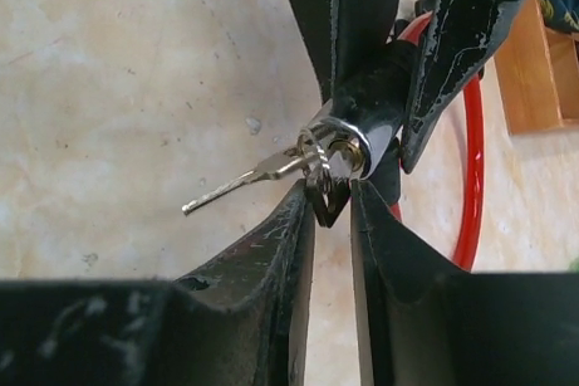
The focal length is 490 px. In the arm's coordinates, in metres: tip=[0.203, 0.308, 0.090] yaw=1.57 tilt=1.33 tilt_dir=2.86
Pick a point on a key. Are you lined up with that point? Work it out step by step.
Key: at (322, 198)
Going straight down, the gripper lands at: (192, 214)
Gap right in the picture: about -0.011 m, after correcting for the viewing angle (in raw pixels, the point is right of the landing spot)
Gap up in the picture: about -0.004 m
Picture right, in the arm's axes = (cos(yaw), sin(yaw)) = (cos(1.57), sin(1.57)) = (0.001, 1.000)
Picture up, in the arm's axes = (-sin(yaw), cos(yaw)) = (-1.000, 0.001)
Move = gap right * picture right + gap up * picture up = -0.011 * (0.001, 1.000) + (-0.004) * (-1.000, 0.001) = (0.004, -0.011) m
New position = tip + move = (0.203, 0.308) + (0.004, -0.011) = (0.207, 0.297) m
Length of the move = sqrt(0.004^2 + (-0.011)^2) = 0.012 m
Lined up (within 0.02 m)? 0.012 < 0.02, so yes
